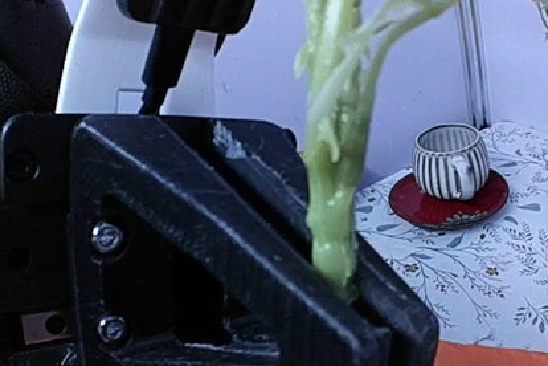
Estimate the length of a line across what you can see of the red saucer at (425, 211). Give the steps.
True size ≈ 15.3 cm
Opposite edges: (389, 202), (507, 198)
Size in pixels = √((507 − 389)² + (202 − 198)²) = 118 px
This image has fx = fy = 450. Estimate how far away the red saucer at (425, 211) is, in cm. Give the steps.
Distance = focal length × true size ÷ size in pixels = 450 × 15.3 ÷ 118 = 58.3 cm
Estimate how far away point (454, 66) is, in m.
0.745
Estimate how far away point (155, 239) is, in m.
0.092
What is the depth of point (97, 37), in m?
0.103
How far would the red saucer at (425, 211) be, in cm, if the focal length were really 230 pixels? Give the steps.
Distance = focal length × true size ÷ size in pixels = 230 × 15.3 ÷ 118 = 29.8 cm
